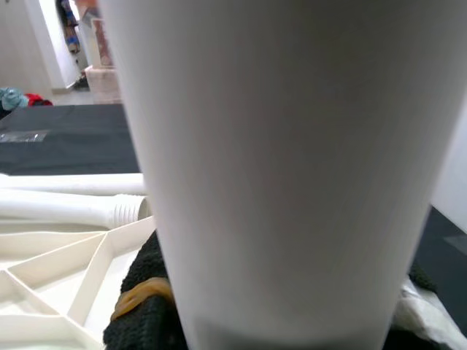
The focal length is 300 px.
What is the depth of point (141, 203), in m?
0.349
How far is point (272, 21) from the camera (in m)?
0.035
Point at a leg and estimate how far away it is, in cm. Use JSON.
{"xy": [284, 168], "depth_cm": 4.2}
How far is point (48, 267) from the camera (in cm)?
28.5
